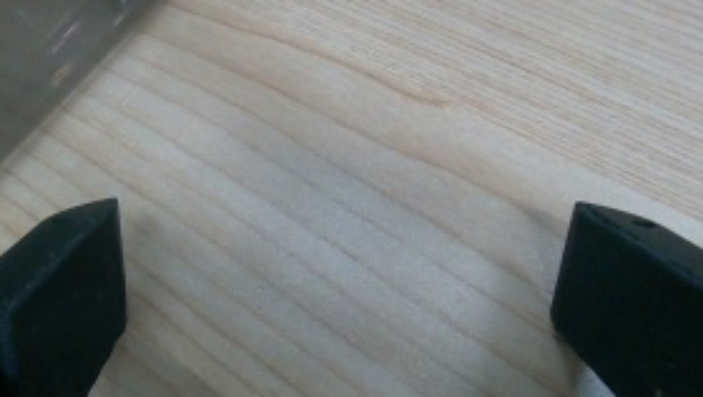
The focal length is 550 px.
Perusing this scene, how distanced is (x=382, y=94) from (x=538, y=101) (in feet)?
0.12

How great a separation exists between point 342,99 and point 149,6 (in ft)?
0.18

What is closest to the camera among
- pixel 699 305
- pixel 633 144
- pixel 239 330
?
pixel 699 305

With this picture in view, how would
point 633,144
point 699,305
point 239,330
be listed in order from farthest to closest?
point 633,144
point 239,330
point 699,305

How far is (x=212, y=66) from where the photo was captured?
0.13m

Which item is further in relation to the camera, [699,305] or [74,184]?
[74,184]

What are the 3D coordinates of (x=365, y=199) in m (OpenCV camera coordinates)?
(0.003, 0.000, 0.113)

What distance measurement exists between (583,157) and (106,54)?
11.1cm

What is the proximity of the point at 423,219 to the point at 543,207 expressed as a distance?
25mm

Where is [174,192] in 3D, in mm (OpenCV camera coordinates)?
(-37, -1, 110)

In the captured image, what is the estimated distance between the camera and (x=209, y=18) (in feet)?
0.44

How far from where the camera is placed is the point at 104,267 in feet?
0.25

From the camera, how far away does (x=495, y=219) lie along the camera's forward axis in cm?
11.4

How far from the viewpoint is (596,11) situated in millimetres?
146

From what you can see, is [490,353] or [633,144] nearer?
[490,353]

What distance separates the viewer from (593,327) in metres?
0.09

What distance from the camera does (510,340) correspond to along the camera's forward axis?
4.04 inches

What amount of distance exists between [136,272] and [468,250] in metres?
0.07

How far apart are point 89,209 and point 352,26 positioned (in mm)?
83

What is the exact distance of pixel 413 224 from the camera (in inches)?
4.40

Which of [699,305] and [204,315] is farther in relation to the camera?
[204,315]

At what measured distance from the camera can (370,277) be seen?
0.10 m

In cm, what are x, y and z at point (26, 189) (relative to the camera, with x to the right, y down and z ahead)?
(-6.7, -0.2, 10.6)
